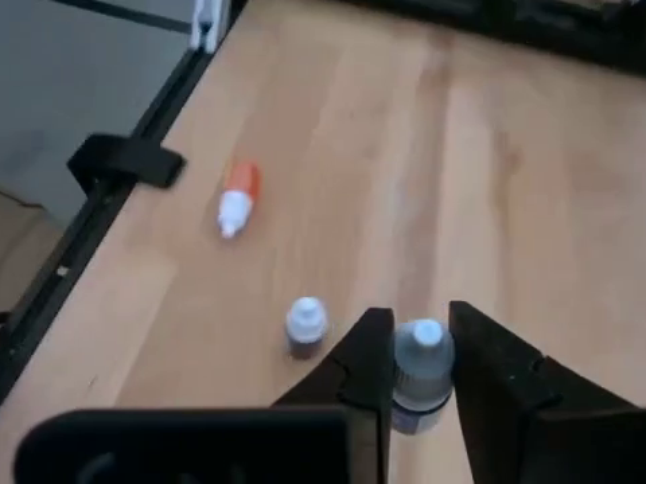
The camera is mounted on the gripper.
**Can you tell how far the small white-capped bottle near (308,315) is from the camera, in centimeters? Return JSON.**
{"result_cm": 18.5}

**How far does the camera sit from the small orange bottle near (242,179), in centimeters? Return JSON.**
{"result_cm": 25.0}

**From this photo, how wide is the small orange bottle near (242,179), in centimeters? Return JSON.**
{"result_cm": 1.8}

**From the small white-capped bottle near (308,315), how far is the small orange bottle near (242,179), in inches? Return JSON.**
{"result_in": 4.2}

